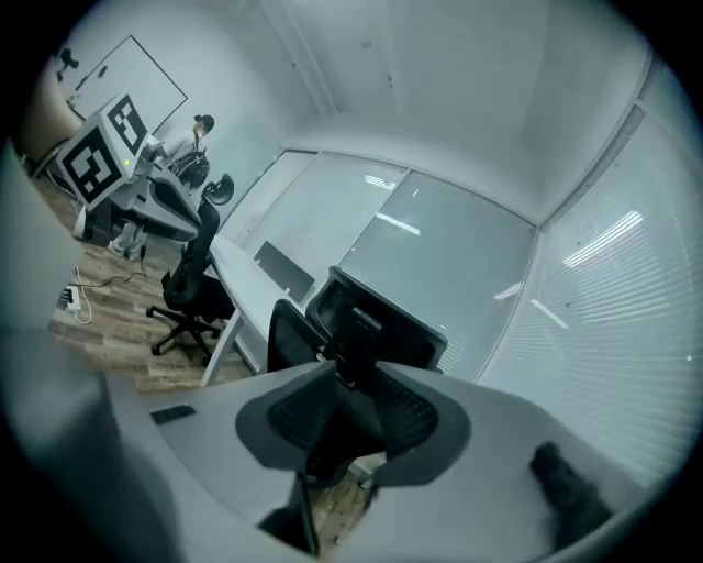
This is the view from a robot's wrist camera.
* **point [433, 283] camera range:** 1.08 m
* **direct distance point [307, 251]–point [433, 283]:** 1.08 m
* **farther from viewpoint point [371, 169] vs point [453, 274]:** point [371, 169]
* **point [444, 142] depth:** 1.43 m
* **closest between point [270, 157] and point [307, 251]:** point [307, 251]
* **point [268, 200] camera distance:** 1.97 m
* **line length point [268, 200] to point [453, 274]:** 2.30 m
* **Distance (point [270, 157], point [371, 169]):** 2.02 m
